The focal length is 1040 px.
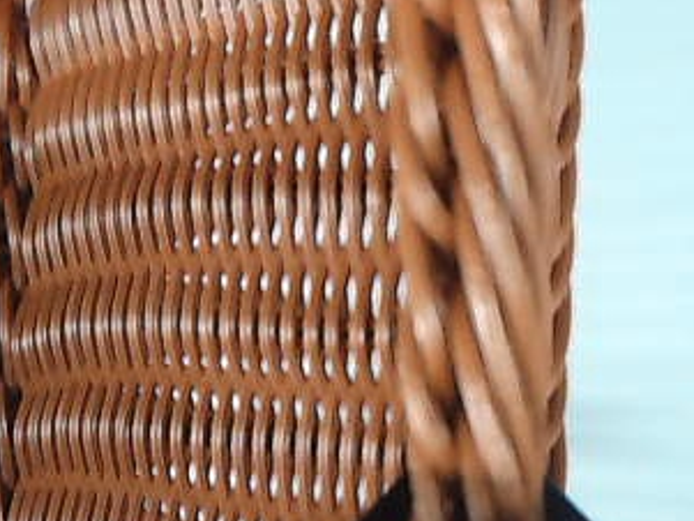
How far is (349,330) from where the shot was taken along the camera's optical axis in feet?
0.614

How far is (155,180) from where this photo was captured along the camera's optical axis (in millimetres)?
228

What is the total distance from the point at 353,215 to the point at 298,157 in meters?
0.020

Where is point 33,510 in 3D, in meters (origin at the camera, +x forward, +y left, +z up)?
(0.256, 0.073, -0.059)

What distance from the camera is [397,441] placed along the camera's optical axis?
0.173 metres

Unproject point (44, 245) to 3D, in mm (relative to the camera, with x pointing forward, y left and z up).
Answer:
(257, 70, 3)

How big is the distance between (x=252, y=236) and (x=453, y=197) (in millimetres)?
109

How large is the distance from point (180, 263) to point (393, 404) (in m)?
0.064

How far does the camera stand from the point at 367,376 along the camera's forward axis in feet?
0.604

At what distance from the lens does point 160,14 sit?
22.8 cm

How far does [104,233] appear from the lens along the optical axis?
9.42 inches

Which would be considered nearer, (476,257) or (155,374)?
(476,257)

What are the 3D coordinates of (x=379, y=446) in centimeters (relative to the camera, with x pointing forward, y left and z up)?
(18.2, -0.6, -3.3)

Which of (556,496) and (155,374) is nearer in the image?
(556,496)

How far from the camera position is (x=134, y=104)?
0.766 ft

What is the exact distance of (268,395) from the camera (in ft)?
0.659

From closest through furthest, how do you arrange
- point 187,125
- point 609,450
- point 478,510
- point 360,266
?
point 478,510
point 360,266
point 187,125
point 609,450

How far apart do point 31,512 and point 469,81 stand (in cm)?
19.5

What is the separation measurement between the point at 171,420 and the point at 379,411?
5.8cm

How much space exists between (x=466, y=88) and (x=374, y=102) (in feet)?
0.280

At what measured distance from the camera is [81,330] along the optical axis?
0.800 ft

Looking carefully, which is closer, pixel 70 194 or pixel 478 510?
pixel 478 510

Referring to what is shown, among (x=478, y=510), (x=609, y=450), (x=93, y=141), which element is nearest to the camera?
(x=478, y=510)
